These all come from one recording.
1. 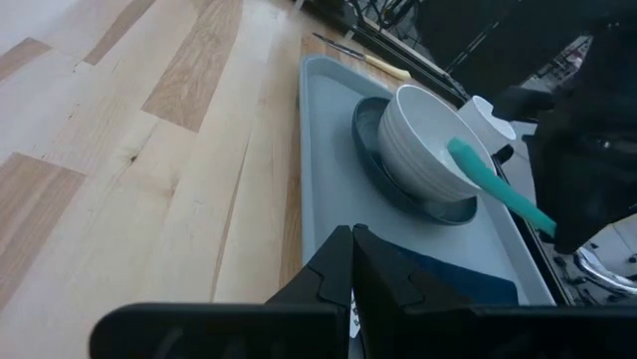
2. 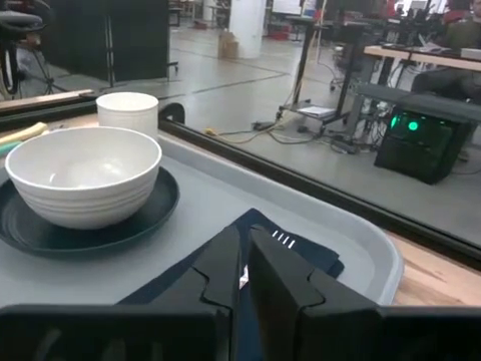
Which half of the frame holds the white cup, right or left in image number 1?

right

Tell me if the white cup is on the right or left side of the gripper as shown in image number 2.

left

